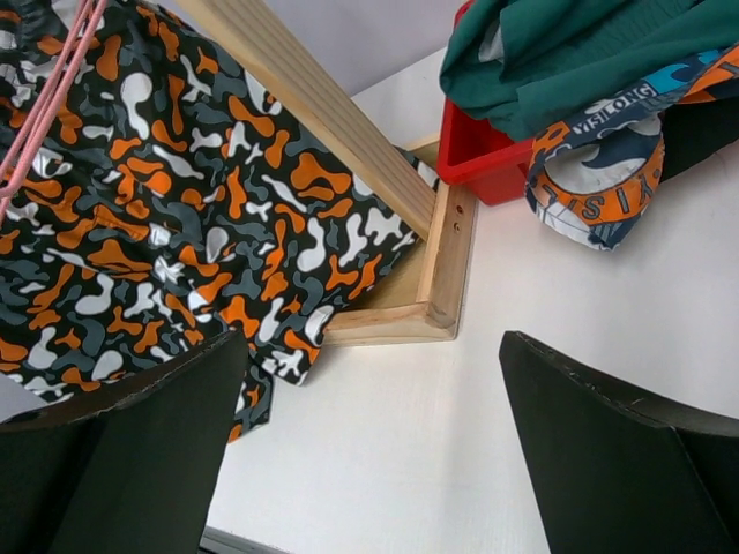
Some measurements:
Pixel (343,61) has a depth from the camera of 0.769 metres.
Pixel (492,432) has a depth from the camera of 0.365 metres.
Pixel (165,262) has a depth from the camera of 0.554 metres.
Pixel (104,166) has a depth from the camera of 0.509 metres.
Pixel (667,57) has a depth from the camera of 0.317 metres.
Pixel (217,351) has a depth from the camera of 0.132 metres.
